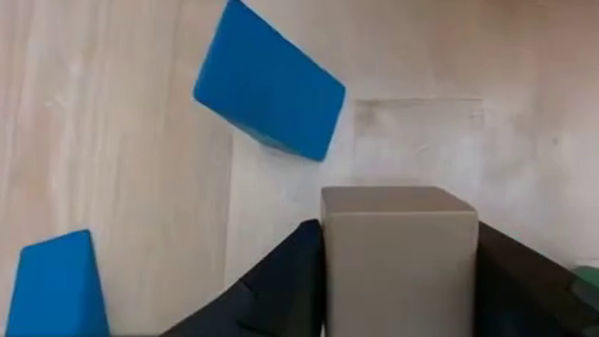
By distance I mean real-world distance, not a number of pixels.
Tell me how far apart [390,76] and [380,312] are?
107mm

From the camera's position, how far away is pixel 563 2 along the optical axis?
0.162 m

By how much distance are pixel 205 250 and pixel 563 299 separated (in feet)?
0.446

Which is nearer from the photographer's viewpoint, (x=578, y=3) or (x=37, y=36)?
(x=578, y=3)

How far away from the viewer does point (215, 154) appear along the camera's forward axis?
18.2 centimetres

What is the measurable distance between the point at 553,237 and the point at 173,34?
165mm

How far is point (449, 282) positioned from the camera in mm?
85

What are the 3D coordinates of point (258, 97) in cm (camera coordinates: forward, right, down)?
(13.8, -1.2, -2.1)

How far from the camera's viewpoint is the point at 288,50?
0.144 meters

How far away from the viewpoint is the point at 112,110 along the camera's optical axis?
0.636 feet

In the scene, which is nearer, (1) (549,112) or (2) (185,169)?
(1) (549,112)

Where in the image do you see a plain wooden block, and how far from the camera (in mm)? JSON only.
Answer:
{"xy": [399, 277], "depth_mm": 86}

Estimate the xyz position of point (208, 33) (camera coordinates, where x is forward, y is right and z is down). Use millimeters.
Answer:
(190, -36, -55)

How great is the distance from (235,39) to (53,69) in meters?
0.114

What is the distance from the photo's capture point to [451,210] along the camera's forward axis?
0.085 meters

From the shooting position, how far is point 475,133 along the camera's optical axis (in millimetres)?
163

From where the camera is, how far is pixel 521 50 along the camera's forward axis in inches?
6.42

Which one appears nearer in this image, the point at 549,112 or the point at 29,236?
the point at 549,112
